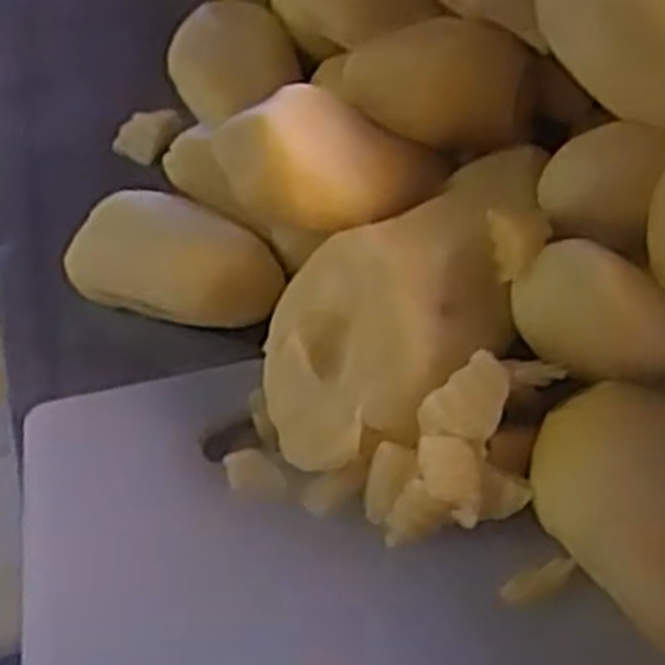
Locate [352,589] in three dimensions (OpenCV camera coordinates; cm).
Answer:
(0.7, 9.3, 39.8)

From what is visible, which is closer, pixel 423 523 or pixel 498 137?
pixel 423 523

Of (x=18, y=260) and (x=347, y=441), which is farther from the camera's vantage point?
(x=18, y=260)

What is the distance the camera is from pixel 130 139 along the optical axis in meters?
0.54

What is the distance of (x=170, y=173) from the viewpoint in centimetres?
49.6

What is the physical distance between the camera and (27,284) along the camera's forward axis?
0.51 meters

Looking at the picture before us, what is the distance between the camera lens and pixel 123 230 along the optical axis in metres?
0.47

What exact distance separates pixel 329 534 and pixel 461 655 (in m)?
0.07

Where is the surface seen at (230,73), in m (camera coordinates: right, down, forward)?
(-0.048, -0.123, 0.538)

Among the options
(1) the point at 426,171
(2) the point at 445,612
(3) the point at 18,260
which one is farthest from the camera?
(3) the point at 18,260

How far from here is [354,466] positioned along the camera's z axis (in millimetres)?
408

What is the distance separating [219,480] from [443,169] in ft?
0.50

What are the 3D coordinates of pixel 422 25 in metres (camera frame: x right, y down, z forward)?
(0.037, -0.124, 0.452)

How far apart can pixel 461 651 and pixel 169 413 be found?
0.15m

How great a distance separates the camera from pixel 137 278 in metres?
0.47

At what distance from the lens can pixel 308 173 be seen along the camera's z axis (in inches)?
16.53

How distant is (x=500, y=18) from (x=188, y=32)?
171 millimetres

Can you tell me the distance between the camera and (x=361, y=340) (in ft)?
1.33

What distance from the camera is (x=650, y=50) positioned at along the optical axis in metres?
0.38

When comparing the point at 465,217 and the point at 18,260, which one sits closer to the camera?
the point at 465,217

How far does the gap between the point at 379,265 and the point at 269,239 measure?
62 millimetres

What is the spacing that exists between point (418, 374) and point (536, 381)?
0.144ft

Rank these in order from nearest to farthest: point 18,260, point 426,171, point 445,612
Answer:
1. point 445,612
2. point 426,171
3. point 18,260
